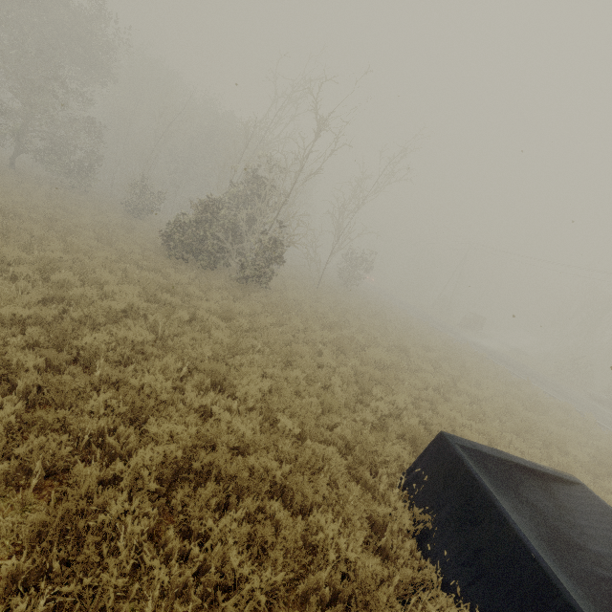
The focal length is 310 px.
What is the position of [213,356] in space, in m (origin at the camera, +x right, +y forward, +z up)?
(-2.33, 7.72, -1.27)

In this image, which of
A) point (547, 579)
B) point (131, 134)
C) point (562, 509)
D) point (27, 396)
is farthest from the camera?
point (131, 134)

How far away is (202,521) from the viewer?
369 cm

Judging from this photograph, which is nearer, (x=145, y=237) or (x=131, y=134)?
(x=145, y=237)

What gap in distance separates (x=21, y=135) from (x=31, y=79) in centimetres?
588

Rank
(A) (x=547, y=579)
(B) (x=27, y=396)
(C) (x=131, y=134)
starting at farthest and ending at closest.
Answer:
1. (C) (x=131, y=134)
2. (B) (x=27, y=396)
3. (A) (x=547, y=579)

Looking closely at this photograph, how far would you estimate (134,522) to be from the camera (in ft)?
10.6

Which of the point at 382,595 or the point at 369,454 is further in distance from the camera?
the point at 369,454

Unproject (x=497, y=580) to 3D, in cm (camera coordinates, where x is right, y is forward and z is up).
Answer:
(217, 347, -312)

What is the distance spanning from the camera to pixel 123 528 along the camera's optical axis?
2990 millimetres

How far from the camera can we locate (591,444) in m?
13.2

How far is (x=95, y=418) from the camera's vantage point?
402 cm

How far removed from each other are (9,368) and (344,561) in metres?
5.71

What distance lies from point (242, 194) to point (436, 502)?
1621 cm

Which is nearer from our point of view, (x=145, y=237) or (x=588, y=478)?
(x=588, y=478)

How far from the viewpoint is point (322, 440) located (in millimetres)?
6410

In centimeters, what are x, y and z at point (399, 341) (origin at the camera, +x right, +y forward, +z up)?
(495, 1625, -190)

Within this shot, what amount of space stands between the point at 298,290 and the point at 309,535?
16536mm

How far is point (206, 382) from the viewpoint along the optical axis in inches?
247

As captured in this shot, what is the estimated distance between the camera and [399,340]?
16.4 m

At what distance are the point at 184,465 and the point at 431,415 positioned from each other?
6.62m
